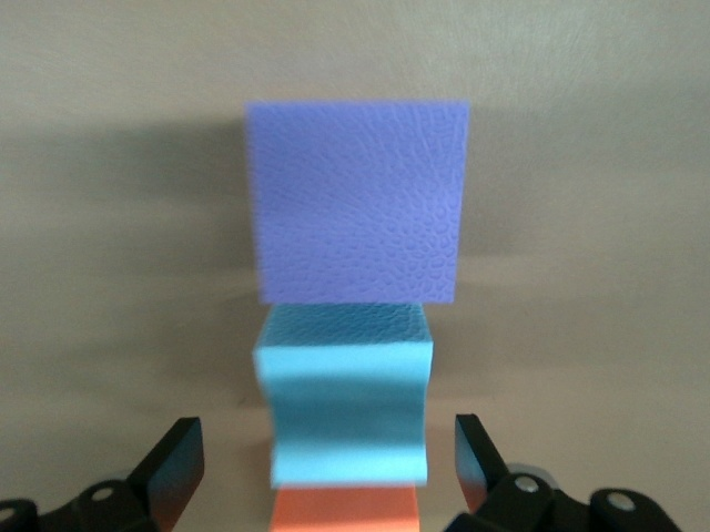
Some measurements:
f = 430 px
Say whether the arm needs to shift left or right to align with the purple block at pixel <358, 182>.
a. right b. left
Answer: a
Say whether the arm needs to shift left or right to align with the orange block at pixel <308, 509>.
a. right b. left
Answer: b
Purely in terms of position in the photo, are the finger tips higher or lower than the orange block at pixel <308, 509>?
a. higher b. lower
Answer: a
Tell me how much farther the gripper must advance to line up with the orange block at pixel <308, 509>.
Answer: 18mm
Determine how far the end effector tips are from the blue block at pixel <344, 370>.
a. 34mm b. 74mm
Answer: a
